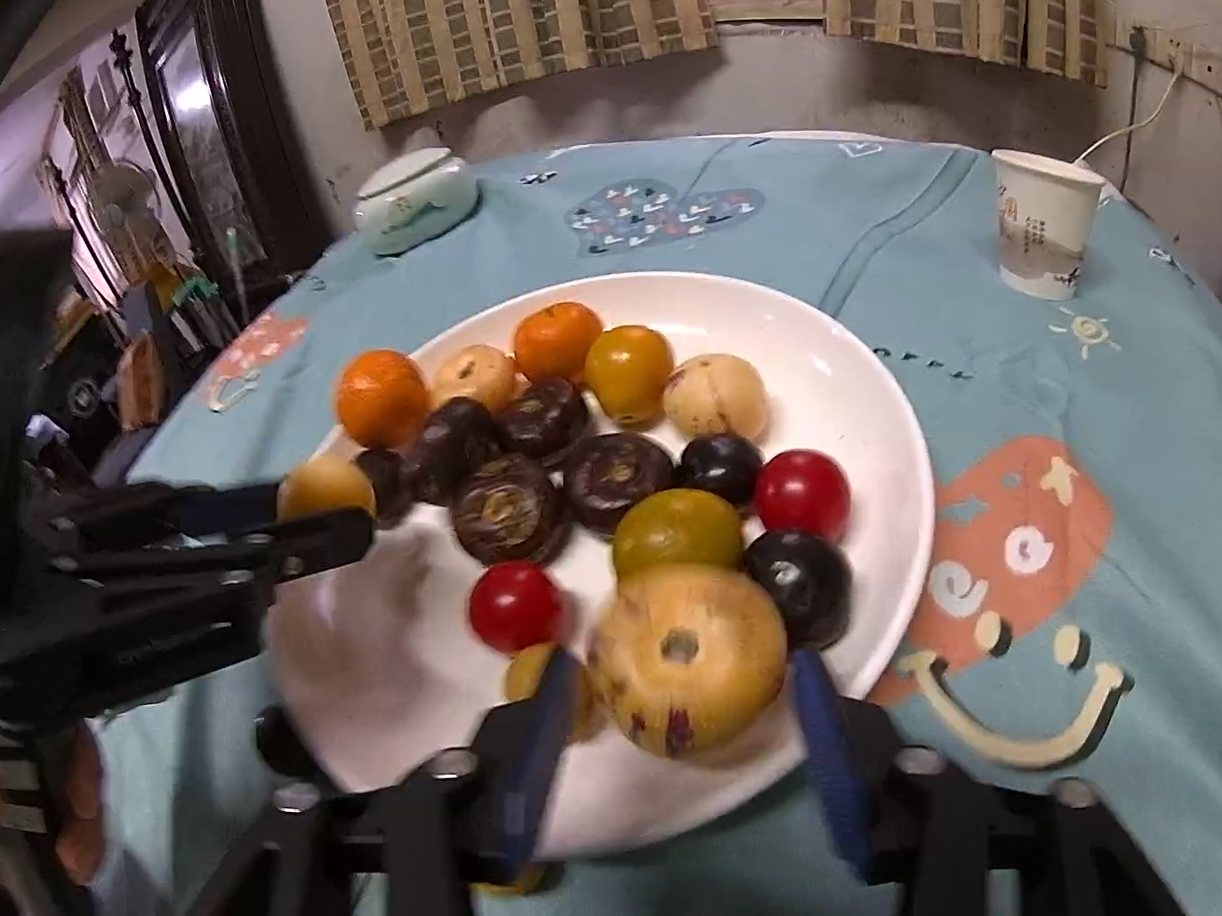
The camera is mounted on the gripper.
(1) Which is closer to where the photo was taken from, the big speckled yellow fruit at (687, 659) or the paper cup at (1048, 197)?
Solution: Should be the big speckled yellow fruit.
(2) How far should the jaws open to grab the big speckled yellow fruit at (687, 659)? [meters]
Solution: Somewhere near 0.042 m.
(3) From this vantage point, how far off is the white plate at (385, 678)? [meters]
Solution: Maybe 0.171 m.
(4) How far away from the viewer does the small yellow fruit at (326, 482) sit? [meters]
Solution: About 0.156 m from the camera.
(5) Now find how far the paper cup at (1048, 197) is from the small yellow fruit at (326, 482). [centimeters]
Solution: Around 36.2 cm.
